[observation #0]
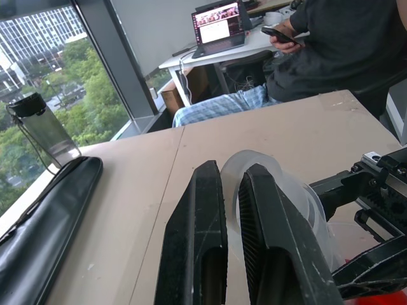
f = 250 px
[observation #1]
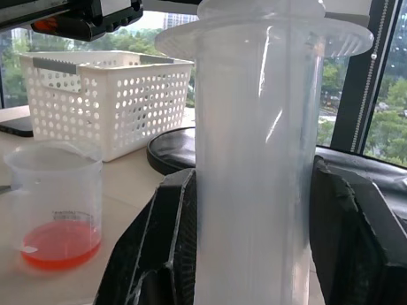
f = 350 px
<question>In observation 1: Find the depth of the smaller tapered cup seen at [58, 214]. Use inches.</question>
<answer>About 10.6in</answer>
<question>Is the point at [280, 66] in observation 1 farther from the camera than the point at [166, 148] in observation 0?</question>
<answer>No</answer>
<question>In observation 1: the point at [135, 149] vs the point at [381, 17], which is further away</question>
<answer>The point at [381, 17]</answer>
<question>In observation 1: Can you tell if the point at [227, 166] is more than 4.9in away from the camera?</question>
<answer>No</answer>
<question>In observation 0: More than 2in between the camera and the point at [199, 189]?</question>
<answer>Yes</answer>
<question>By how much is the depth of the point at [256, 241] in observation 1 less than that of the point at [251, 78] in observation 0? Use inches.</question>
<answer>41.1in</answer>
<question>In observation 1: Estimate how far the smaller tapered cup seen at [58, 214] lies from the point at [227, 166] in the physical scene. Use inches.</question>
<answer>About 8.5in</answer>
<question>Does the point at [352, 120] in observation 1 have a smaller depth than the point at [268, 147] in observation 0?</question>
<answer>No</answer>
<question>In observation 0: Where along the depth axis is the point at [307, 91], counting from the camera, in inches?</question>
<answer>About 34.7in</answer>
